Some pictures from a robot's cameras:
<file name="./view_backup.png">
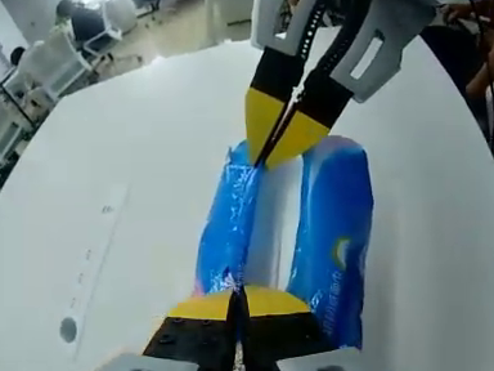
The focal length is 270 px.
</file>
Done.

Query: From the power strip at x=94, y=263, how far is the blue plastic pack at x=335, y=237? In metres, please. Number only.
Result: 0.372
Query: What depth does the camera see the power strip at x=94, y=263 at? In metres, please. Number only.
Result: 0.359
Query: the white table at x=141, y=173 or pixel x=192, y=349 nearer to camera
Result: pixel x=192, y=349
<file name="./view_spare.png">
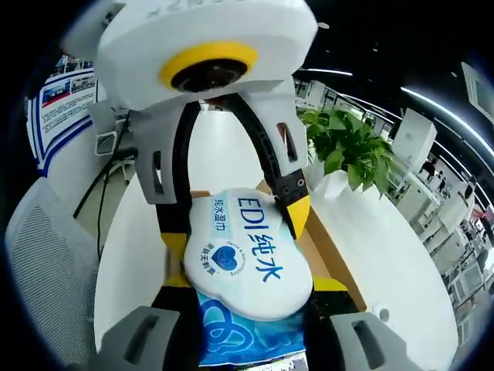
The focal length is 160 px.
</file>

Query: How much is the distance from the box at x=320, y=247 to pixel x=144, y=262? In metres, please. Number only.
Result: 0.367
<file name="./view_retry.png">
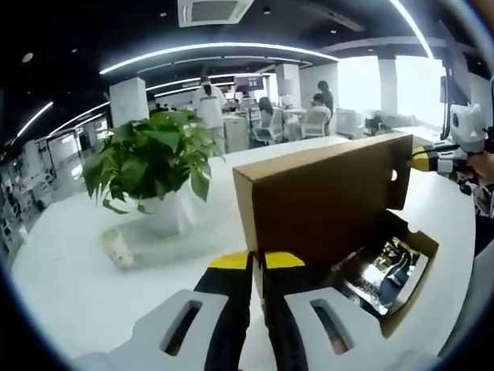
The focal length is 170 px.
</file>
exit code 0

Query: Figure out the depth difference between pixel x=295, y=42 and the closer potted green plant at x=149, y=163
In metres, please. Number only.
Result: 3.263
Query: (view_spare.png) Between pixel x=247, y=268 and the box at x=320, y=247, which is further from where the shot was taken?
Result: box at x=320, y=247
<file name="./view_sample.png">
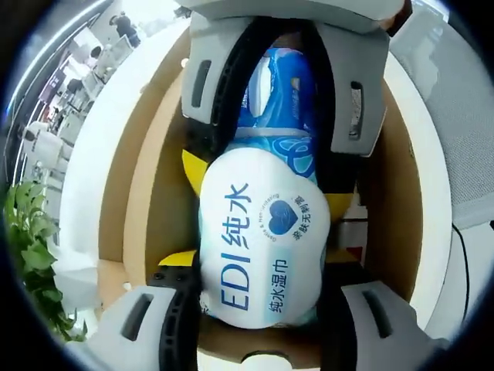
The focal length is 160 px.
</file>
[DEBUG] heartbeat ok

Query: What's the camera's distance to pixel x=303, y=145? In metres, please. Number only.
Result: 0.096
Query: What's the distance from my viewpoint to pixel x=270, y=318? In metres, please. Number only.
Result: 0.065
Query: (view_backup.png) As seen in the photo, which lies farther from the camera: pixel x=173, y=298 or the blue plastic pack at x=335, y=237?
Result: pixel x=173, y=298
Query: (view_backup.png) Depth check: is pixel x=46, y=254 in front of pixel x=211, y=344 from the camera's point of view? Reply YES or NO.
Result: NO.
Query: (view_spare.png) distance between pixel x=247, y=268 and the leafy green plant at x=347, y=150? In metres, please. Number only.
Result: 0.450
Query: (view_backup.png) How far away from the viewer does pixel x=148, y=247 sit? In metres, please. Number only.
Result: 0.351
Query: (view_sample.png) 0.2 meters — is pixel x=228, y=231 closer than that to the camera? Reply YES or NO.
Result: YES.
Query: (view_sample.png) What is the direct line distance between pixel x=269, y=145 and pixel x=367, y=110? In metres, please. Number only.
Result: 0.062
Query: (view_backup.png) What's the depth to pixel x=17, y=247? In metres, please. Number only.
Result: 0.431
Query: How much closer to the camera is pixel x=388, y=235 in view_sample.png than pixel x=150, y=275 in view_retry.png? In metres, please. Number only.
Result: 0.210
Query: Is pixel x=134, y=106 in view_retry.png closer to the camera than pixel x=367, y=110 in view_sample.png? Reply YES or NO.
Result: NO.
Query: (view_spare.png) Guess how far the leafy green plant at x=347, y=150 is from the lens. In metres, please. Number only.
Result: 0.399
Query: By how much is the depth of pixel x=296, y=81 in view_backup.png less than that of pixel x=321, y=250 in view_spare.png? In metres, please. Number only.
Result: 0.204
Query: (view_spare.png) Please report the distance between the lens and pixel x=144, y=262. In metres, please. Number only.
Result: 0.241
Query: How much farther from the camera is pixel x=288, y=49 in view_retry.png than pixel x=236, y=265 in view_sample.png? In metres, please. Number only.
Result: 3.546
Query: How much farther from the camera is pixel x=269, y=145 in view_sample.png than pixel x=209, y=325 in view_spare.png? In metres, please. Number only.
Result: 0.038
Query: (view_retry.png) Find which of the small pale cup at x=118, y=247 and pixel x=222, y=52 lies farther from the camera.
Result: pixel x=222, y=52
